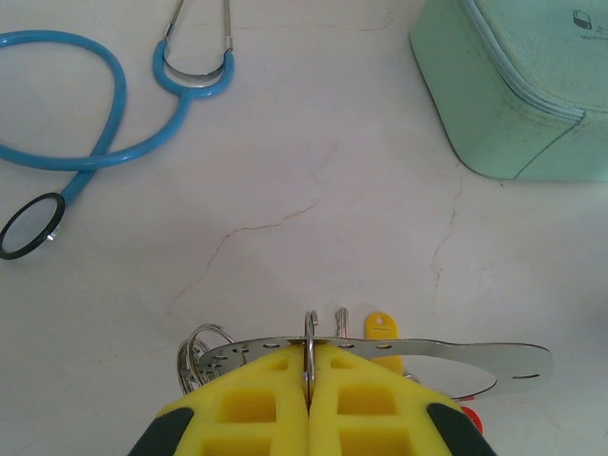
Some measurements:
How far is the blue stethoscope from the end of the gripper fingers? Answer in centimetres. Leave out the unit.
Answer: 21.6
